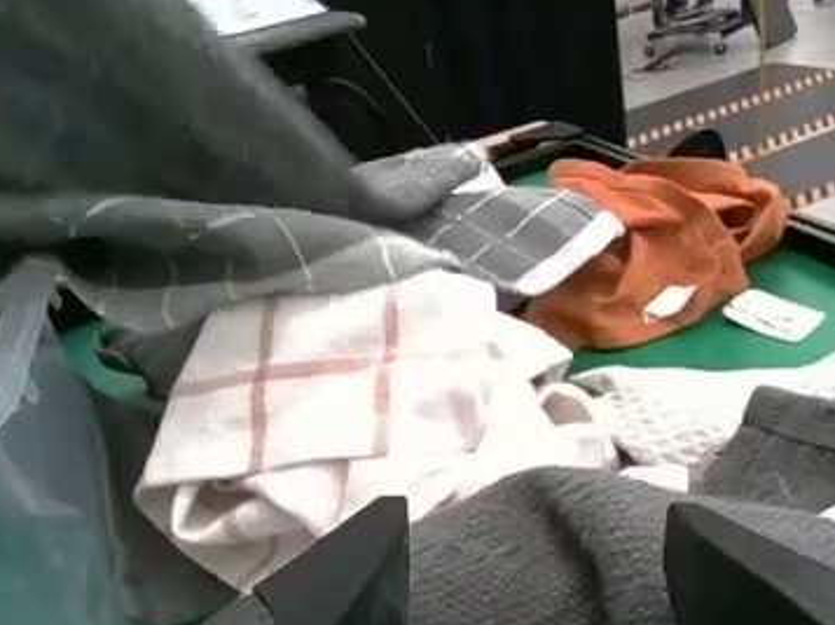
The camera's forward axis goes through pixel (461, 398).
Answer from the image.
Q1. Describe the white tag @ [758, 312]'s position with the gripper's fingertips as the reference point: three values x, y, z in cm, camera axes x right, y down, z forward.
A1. (15.9, -7.0, 34.0)

